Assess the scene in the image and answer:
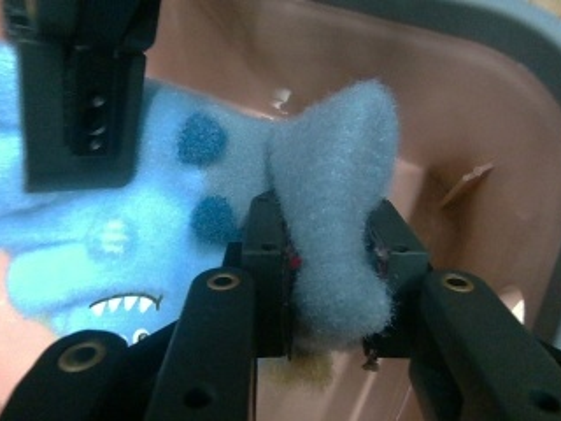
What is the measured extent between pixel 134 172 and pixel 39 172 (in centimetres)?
2.3

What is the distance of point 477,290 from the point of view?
0.07 meters

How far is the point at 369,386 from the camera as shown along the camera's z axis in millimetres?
143

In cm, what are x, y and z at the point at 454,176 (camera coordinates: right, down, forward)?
(6.7, -1.3, 14.5)

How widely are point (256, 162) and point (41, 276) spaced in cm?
6.9

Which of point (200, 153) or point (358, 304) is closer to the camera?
point (358, 304)

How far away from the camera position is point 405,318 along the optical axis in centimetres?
7.6

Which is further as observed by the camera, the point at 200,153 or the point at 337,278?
the point at 200,153

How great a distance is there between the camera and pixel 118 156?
86 mm

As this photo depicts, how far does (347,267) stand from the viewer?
77 millimetres

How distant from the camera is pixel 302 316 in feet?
0.26

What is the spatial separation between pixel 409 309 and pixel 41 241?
0.326 ft

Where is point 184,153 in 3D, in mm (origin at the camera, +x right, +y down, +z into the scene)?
(-27, -16, 107)

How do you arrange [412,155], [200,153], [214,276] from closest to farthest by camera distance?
[214,276]
[200,153]
[412,155]

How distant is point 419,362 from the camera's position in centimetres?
7.1

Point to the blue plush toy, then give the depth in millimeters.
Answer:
[174,211], 97 millimeters

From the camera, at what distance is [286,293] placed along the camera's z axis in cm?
7.7

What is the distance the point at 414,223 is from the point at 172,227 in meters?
0.10
